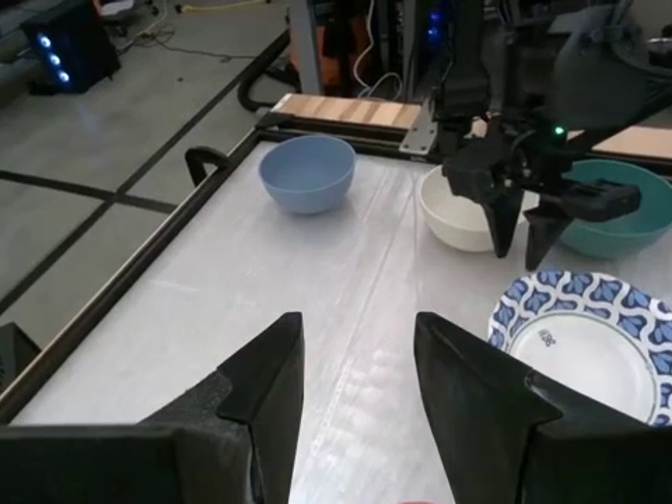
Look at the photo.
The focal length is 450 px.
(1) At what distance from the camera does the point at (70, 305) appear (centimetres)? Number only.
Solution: 182.8
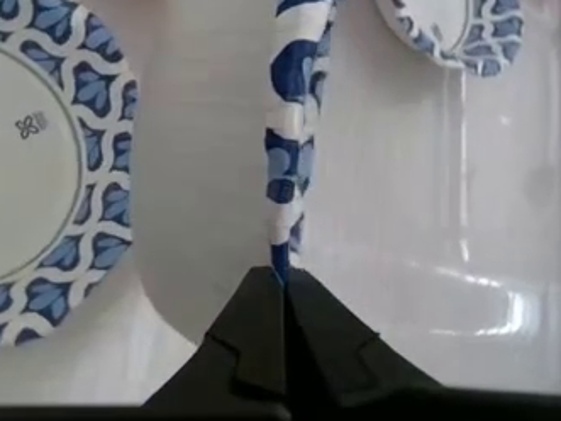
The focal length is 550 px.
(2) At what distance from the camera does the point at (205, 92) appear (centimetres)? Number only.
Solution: 11.1
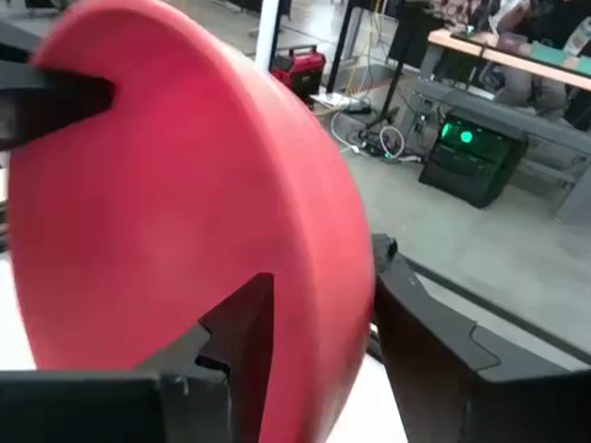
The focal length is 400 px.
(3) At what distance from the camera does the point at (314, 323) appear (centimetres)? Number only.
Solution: 7.0
